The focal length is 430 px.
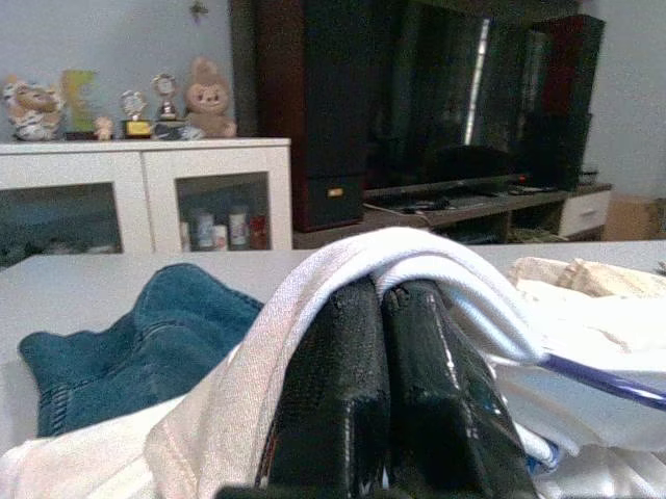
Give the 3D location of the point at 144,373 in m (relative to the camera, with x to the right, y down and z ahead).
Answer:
(-0.131, 0.084, 0.287)

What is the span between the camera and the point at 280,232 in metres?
1.16

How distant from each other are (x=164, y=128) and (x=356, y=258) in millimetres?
1045

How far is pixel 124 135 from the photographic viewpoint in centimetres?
114.8

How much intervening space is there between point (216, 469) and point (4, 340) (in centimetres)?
47.9

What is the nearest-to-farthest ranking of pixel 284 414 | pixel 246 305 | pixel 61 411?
pixel 284 414 < pixel 61 411 < pixel 246 305

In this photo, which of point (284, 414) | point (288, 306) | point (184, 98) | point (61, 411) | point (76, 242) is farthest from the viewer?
point (184, 98)

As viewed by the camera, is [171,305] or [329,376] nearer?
[329,376]

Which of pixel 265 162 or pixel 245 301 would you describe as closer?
pixel 245 301

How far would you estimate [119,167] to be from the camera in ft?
2.97

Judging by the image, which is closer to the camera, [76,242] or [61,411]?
[61,411]

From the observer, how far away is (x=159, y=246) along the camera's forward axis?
3.229ft

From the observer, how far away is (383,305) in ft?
0.26

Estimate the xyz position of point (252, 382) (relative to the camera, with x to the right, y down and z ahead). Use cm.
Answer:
(-1.6, 2.6, 8.2)

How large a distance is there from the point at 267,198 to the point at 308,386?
108.7cm

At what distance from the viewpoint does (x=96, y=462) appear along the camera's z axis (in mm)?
228

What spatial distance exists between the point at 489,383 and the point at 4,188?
1012 millimetres

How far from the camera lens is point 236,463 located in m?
0.08

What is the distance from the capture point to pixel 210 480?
0.08 metres

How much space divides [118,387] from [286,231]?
895mm

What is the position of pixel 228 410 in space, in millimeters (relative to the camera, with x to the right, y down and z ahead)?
(-21, 32, 84)

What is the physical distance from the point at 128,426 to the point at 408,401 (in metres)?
0.24

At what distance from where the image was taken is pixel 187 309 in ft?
1.28
